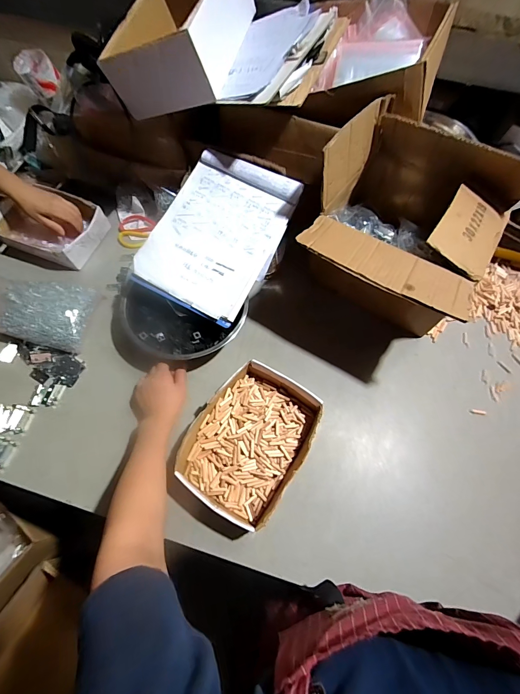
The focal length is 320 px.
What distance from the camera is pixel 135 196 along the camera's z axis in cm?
79.7

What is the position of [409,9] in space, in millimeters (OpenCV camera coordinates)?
(273, -616, 585)

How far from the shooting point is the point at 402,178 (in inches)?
26.87

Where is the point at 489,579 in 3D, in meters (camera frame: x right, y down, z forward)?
(0.378, 0.380, 0.526)

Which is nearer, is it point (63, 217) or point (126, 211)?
point (63, 217)

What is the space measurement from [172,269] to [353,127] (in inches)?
15.34

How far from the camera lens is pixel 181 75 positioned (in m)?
0.53

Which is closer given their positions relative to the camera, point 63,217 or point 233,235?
point 233,235

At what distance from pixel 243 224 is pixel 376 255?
0.25 meters

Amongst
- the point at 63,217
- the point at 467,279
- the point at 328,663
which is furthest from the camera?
the point at 63,217

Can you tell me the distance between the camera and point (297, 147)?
0.63 metres

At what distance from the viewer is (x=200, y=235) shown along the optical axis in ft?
2.01

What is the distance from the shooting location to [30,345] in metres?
0.66

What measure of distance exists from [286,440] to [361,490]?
6.40 inches

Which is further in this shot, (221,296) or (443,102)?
(443,102)

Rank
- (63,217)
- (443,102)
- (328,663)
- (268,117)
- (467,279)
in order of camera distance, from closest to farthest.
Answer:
1. (328,663)
2. (467,279)
3. (268,117)
4. (63,217)
5. (443,102)

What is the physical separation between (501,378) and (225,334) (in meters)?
0.58

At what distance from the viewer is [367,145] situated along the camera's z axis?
0.59m

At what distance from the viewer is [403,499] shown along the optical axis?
57.3 centimetres

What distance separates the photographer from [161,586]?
316 mm

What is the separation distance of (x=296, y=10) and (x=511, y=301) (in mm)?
734

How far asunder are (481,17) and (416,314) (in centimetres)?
52.7

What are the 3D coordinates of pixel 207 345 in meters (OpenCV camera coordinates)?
(-0.103, -0.003, 0.634)
